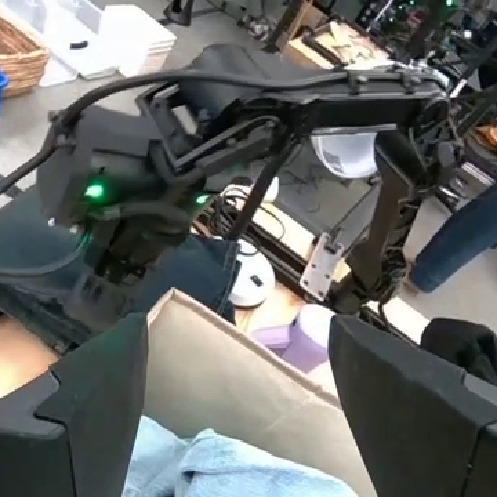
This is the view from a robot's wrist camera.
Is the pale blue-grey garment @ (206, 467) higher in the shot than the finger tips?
no

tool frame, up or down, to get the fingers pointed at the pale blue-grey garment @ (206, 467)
down

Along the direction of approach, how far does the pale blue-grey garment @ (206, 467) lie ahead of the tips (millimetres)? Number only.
100

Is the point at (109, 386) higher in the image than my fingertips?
no

